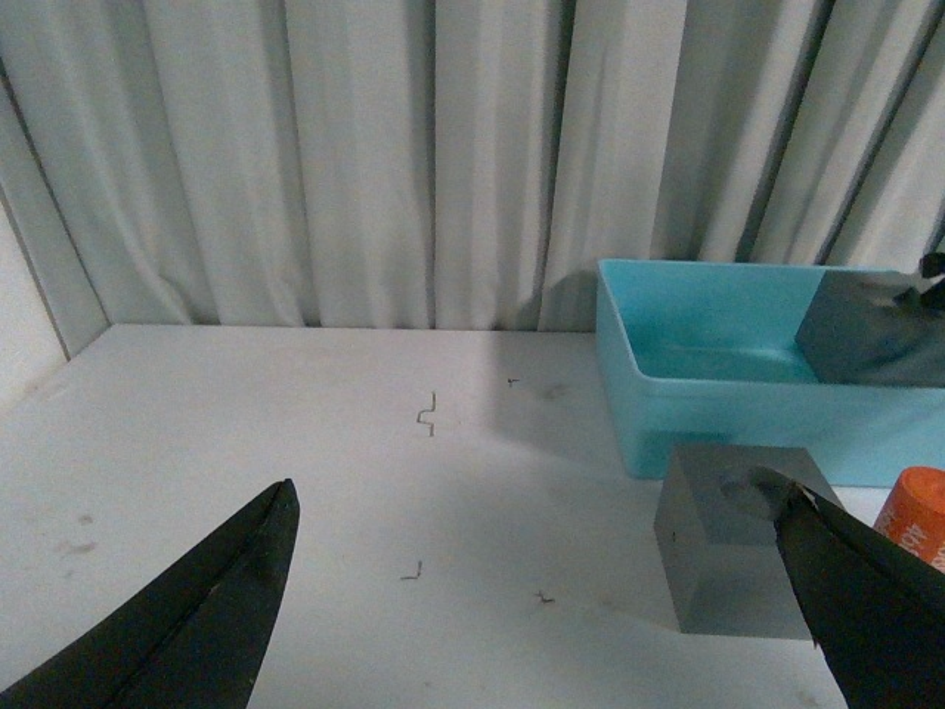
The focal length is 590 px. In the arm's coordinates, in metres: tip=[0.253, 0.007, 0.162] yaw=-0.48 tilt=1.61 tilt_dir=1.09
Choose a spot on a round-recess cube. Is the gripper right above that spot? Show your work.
Round-recess cube: at (731, 541)
Spot straight below the gripper: below the picture
Error right in the picture ≈ 0.140 m
Error up in the picture ≈ 0.160 m
Picture right, in the arm's axes = (cos(yaw), sin(yaw)) = (cos(-0.48), sin(-0.48)) = (0.887, -0.462)
Picture up, in the arm's axes = (-sin(yaw), cos(yaw)) = (0.462, 0.887)
Move = error right × picture right + error up × picture up = 0.140 × (0.887, -0.462) + 0.160 × (0.462, 0.887) = (0.198, 0.077) m
New position = tip + move = (0.253, 0.007) + (0.198, 0.077) = (0.451, 0.084) m
Length of the move = √(0.198² + 0.077²) = 0.212 m
Lined up (within 0.02 m)? 0.212 ≥ 0.02, so no
